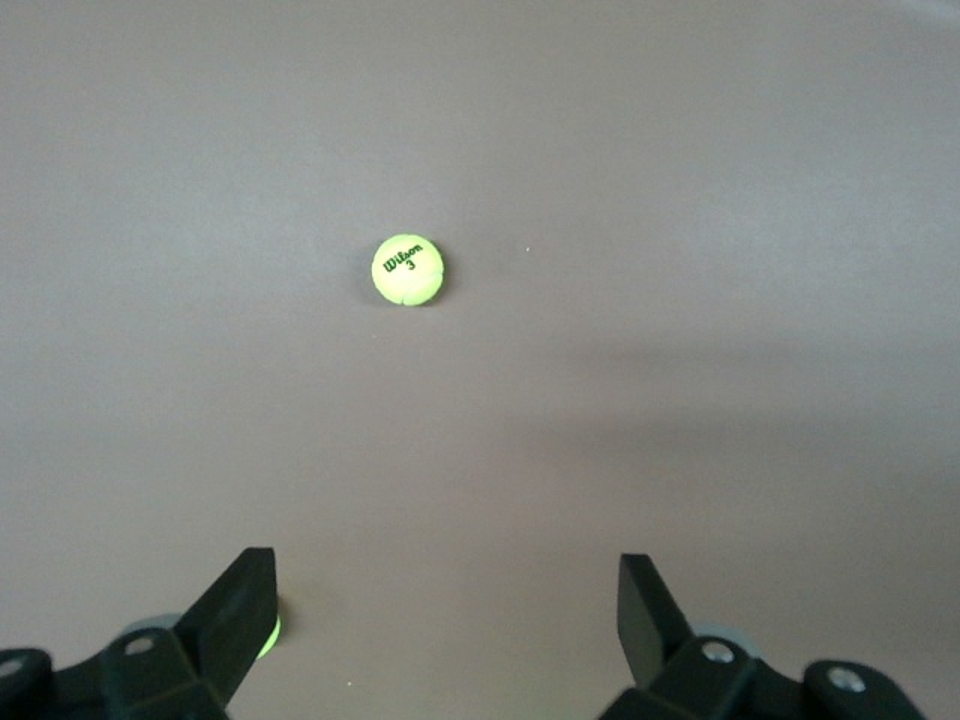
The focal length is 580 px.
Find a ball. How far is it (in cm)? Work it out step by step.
Location: (408, 263)
Opposite edges: (372, 270), (443, 270)
Apparent span = 443 − 372 = 71 px
Real span ≈ 6.6 cm
Depth = focal length × real span / apparent span = 580 × 6.6 / 71 = 53.9 cm
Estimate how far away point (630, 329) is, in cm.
61.4
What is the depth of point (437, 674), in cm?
66.3
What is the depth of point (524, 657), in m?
0.662
